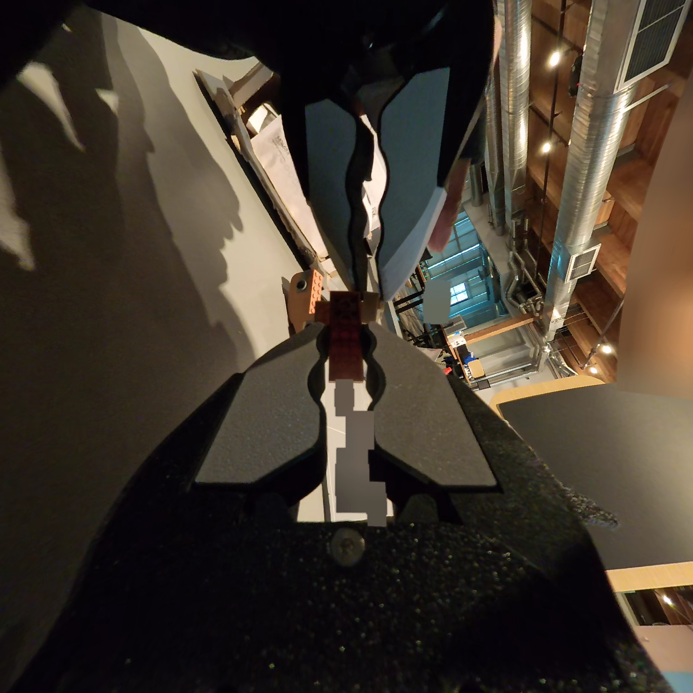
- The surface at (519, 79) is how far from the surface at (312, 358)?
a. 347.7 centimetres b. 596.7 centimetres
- b
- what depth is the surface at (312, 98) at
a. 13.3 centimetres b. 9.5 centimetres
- a
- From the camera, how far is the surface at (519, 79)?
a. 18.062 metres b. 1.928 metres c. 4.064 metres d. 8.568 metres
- c
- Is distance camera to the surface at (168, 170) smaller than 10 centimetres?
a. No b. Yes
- a
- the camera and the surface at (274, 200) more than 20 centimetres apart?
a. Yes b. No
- a
